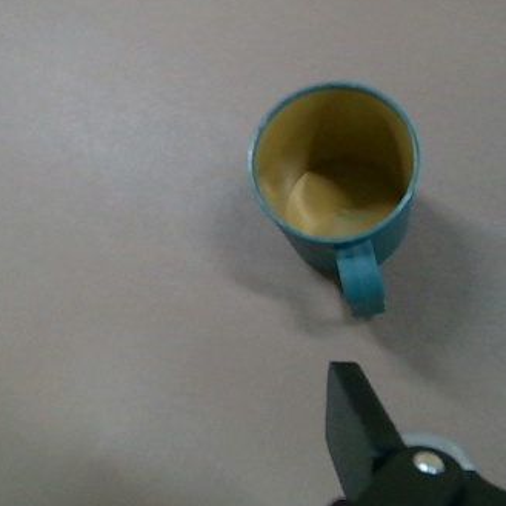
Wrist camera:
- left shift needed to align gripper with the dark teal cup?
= no
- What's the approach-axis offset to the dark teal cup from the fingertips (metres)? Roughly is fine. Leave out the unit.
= 0.21
